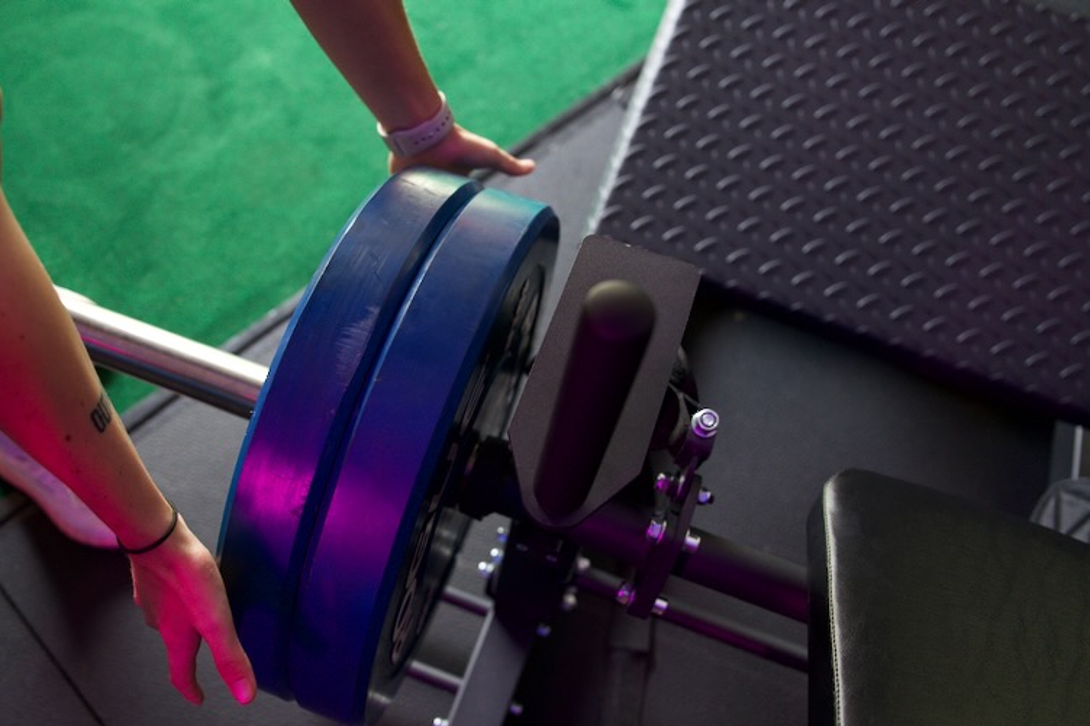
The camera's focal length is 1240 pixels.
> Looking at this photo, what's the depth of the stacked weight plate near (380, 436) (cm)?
90.9 centimetres
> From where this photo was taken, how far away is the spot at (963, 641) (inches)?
38.5 inches
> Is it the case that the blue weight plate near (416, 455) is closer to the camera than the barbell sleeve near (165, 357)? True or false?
True
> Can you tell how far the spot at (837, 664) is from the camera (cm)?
96.2 centimetres
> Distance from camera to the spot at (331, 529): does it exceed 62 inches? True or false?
False
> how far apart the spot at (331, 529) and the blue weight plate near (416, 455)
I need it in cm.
8.6 centimetres
